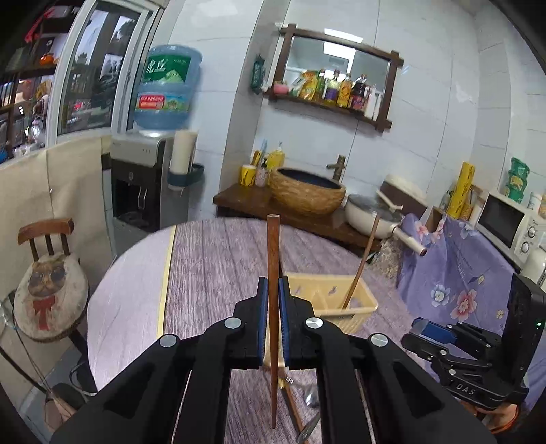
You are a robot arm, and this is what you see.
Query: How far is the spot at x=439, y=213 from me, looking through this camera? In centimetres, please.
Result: Depth: 106.0 centimetres.
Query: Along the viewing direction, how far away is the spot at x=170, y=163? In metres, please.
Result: The camera is 0.736 metres from the spot at x=170, y=163.
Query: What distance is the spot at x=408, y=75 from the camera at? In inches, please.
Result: 32.9 inches, roughly.
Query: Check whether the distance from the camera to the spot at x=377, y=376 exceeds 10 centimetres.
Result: no
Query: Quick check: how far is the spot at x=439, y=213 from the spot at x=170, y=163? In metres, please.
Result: Approximately 1.542 metres.
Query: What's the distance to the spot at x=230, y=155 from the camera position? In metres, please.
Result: It's 0.985 metres away.
